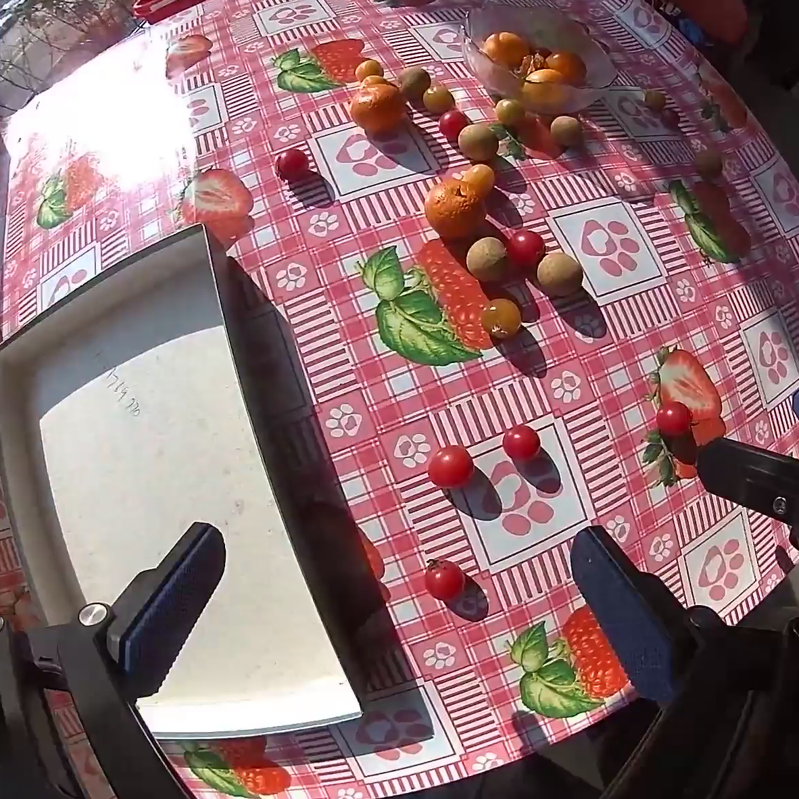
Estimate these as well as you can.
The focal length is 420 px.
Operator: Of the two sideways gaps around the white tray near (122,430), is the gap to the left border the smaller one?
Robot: Yes.
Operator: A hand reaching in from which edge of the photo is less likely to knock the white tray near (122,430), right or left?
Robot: Right.
